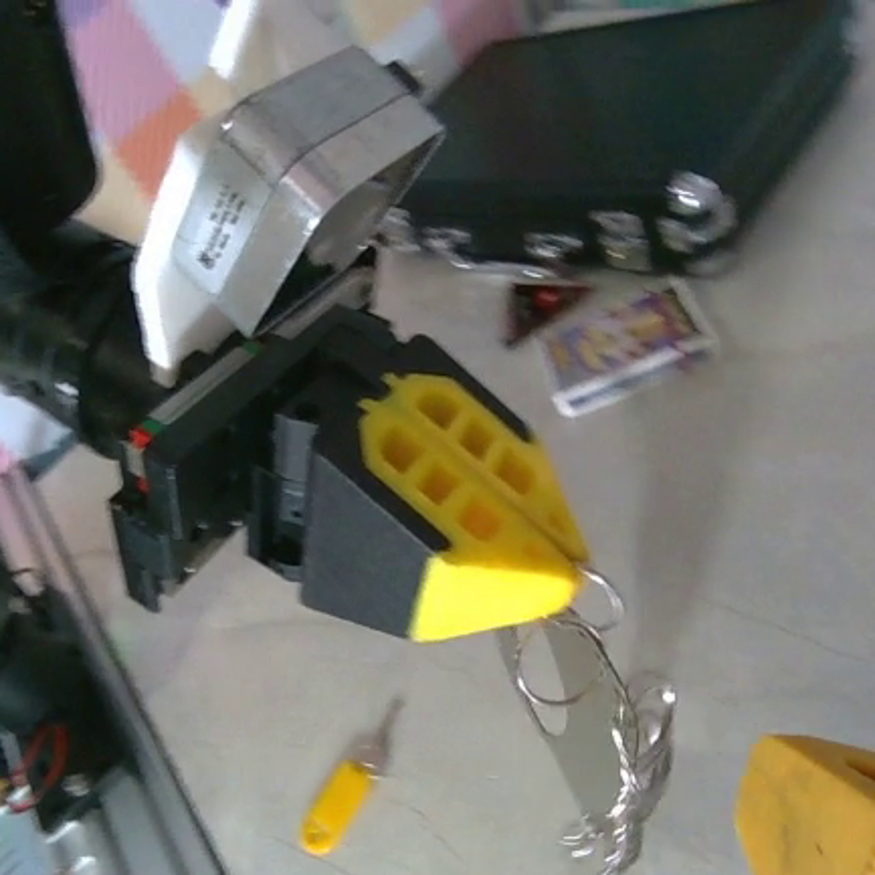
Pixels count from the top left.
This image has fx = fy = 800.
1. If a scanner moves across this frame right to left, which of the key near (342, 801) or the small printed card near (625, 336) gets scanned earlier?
the small printed card
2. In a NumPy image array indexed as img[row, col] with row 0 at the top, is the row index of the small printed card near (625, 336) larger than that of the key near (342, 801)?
no
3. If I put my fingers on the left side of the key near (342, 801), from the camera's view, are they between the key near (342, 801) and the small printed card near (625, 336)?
no
